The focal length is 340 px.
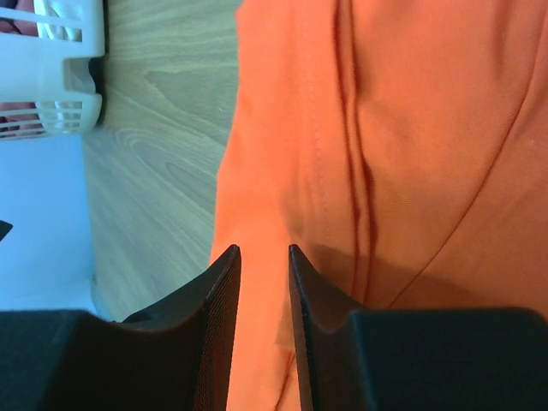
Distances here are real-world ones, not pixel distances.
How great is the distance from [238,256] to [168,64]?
0.671 ft

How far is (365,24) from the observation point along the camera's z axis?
4.92 inches

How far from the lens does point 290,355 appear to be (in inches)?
7.01

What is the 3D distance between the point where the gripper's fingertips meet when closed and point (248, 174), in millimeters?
57

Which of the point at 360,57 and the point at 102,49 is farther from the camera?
the point at 102,49

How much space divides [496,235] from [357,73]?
0.248 feet

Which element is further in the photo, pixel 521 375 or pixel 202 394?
pixel 202 394

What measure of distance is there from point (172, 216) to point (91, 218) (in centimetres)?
42.4

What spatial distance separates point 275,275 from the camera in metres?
0.180

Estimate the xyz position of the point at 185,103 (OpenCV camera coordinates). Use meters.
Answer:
(-0.070, -0.080, 0.258)

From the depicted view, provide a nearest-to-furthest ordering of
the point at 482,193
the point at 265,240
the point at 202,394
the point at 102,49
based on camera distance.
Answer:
the point at 202,394 < the point at 482,193 < the point at 265,240 < the point at 102,49

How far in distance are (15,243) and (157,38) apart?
594mm

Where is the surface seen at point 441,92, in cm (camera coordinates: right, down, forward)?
(5.4, -3.8, 10.9)

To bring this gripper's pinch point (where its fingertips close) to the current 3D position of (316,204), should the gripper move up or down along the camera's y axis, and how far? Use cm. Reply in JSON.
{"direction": "up", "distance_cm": 2.1}

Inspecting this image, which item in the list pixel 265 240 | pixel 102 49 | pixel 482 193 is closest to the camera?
pixel 482 193

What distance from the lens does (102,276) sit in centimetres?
64.9

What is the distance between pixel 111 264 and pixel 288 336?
0.482 meters

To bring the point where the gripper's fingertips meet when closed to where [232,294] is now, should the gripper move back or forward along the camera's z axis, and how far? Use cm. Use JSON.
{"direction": "back", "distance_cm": 2.8}

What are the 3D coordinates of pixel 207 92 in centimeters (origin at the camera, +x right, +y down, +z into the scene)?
(-4.7, -7.8, 22.9)

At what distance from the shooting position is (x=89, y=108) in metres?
0.421

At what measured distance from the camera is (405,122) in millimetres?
120

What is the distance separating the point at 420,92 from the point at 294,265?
0.074 m

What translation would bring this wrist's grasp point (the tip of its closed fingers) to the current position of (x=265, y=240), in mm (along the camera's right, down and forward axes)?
(0, -2, 34)

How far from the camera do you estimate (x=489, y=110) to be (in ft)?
0.324

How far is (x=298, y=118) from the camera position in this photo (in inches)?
5.97

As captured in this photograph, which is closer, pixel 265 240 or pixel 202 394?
pixel 202 394

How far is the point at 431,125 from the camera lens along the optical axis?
0.372 ft
